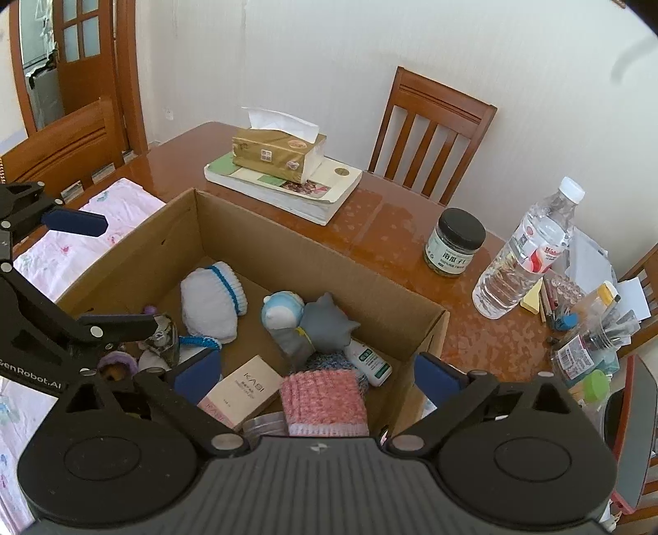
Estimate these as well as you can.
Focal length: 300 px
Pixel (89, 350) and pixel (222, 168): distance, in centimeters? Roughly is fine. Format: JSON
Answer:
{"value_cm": 43}
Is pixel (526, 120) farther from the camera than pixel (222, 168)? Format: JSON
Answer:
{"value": true}
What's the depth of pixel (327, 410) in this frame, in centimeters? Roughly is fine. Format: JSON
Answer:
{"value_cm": 21}
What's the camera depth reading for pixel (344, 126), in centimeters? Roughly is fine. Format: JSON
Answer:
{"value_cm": 117}
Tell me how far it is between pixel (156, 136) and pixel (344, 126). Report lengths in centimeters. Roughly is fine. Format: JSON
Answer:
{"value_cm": 143}
